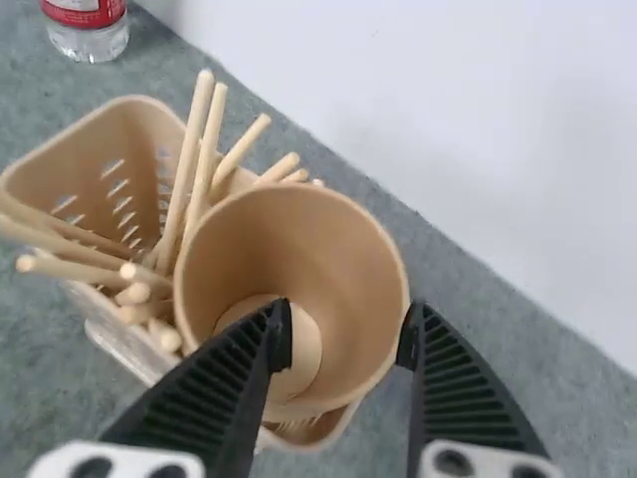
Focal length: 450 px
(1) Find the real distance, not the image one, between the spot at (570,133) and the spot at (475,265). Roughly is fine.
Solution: About 148 mm, straight-line.
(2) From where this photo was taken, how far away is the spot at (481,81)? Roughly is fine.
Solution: The spot at (481,81) sits about 301 mm away.
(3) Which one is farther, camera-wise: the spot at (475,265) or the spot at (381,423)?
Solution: My answer is the spot at (475,265).
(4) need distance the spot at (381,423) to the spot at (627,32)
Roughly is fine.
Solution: Just about 279 mm.
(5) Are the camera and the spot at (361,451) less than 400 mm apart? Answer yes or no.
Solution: yes
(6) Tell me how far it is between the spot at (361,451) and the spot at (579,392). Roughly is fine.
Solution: Roughly 197 mm.
